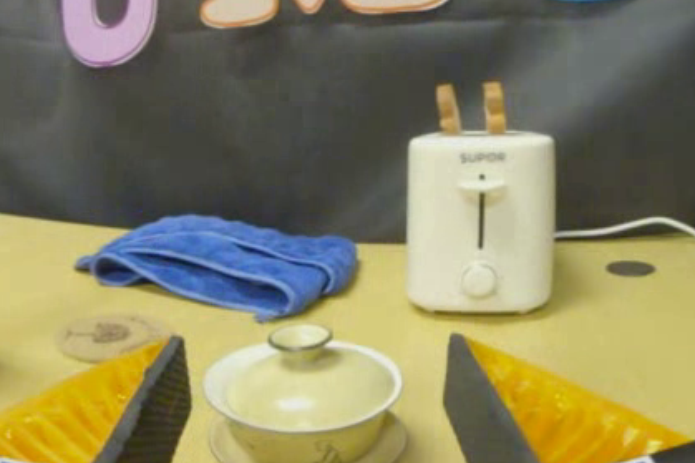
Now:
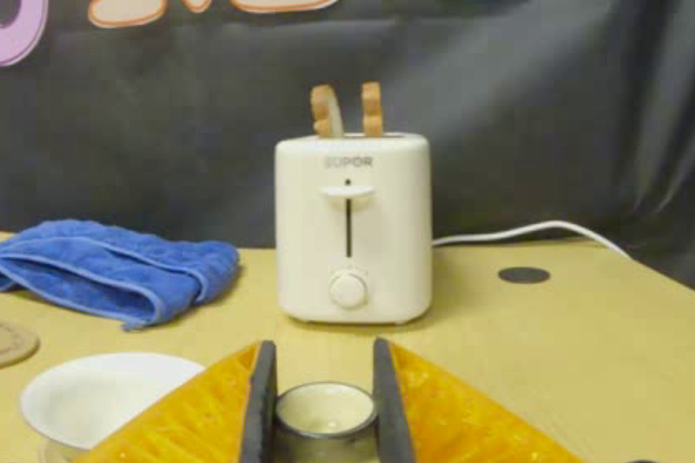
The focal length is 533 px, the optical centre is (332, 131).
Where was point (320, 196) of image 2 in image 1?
[455, 190]
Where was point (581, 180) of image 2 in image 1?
[682, 177]
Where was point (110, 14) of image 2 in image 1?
[222, 14]
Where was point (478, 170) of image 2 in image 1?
[585, 167]
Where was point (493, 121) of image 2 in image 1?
[600, 120]
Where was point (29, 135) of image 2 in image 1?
[139, 132]
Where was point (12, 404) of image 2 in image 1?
hidden
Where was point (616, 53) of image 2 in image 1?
out of view
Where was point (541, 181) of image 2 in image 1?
[645, 179]
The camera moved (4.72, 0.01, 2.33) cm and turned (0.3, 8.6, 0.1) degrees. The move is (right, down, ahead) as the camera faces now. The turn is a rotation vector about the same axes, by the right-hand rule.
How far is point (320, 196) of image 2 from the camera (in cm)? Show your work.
Match in image 1: (455, 190)
Lens distortion: too large to triangulate
Estimated depth ≈ 42.3 cm
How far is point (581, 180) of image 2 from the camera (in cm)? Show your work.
Match in image 1: (682, 177)
Lens distortion: too large to triangulate
Estimated depth ≈ 64.5 cm
